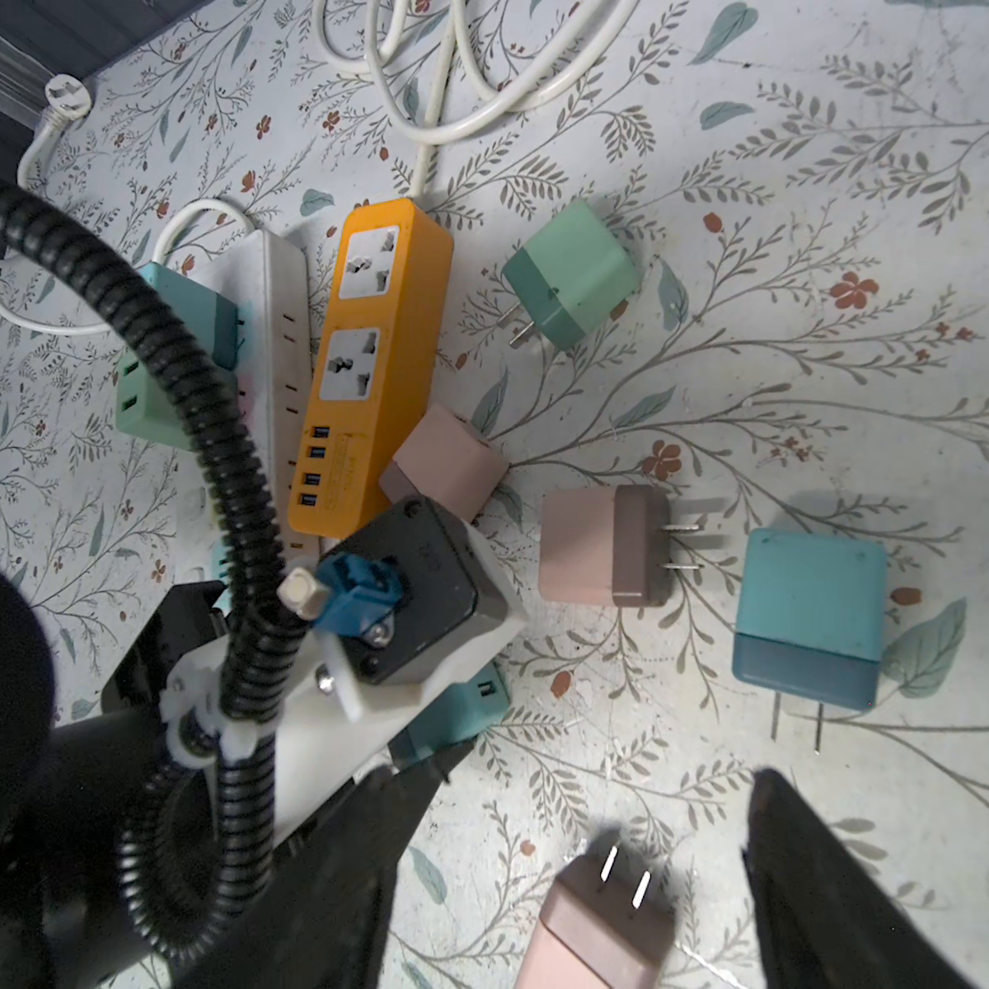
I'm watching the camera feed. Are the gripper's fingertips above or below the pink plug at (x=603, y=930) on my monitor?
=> above
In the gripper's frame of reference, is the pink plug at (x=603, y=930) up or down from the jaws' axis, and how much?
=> down 4.4 in
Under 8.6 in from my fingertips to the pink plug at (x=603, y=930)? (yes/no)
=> yes
